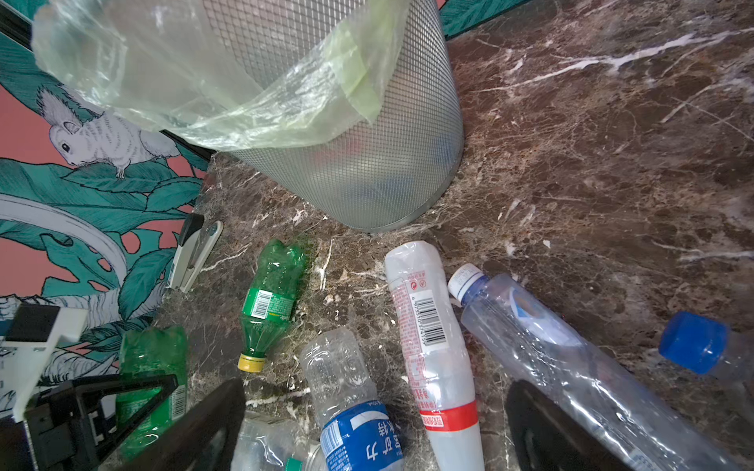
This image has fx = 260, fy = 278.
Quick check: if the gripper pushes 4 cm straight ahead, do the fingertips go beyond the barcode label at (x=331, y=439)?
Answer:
nope
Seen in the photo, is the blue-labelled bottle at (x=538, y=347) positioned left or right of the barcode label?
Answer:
right
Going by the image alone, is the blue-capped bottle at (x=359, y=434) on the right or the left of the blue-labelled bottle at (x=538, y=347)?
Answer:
left
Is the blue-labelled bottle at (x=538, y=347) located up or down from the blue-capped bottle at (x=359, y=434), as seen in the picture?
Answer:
up
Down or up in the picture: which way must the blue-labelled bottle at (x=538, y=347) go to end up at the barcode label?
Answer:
down
